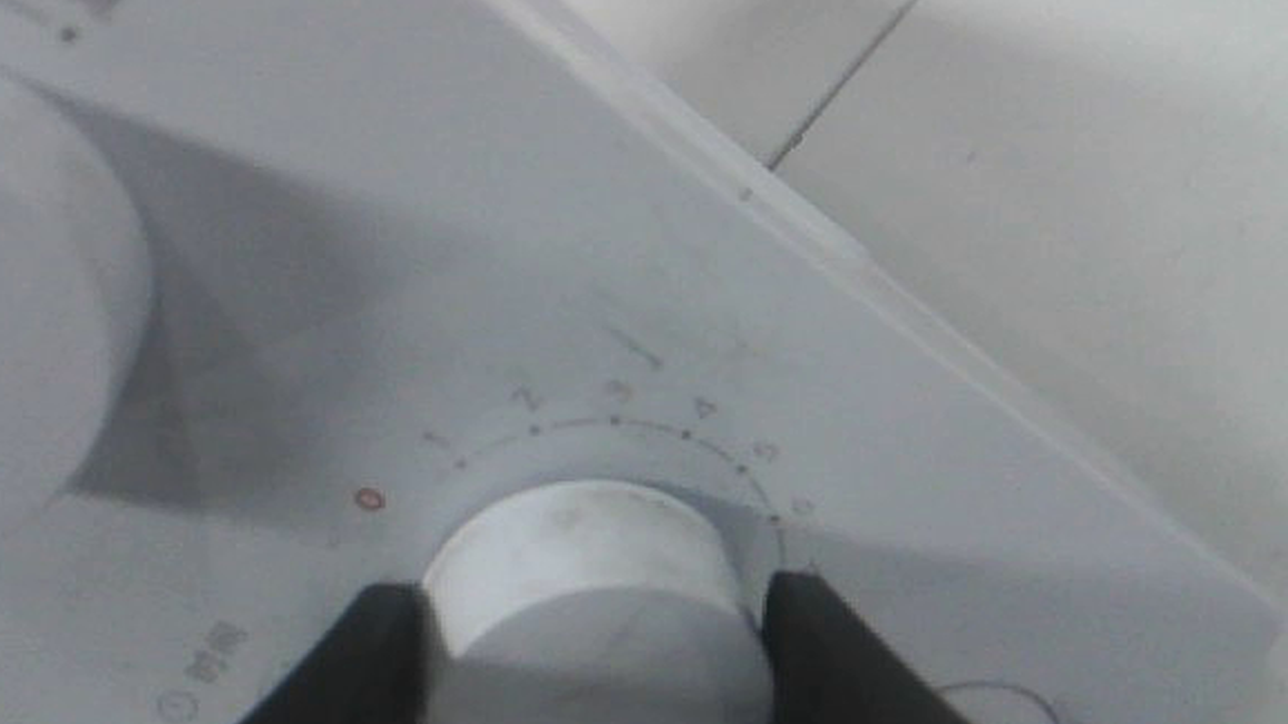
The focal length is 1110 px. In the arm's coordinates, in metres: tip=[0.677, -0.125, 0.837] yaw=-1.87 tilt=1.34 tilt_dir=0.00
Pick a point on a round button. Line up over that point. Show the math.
Round button: pixel (7, 279)
Going straight down, the gripper lands at: (577, 663)
Offset right in the picture ≈ 0.014 m (measured parallel to the ground, though from here the point appears left of the landing spot)
Offset up in the picture ≈ -0.002 m
Picture right, in the arm's axes = (cos(yaw), sin(yaw)) = (cos(-1.87), sin(-1.87)) = (-0.295, -0.956)
Picture up, in the arm's axes = (-sin(yaw), cos(yaw)) = (0.956, -0.295)
Move = offset right × picture right + offset up × picture up = 0.014 × (-0.295, -0.956) + (-0.002) × (0.956, -0.295) = (-0.006, -0.013) m
Goal = tip + move = (0.677, -0.125) + (-0.006, -0.013) = (0.671, -0.138) m
Distance to move = √((-0.006)² + (-0.013)²) = 0.014 m
Lined up already (within 0.02 m)? 0.014 < 0.02, so yes
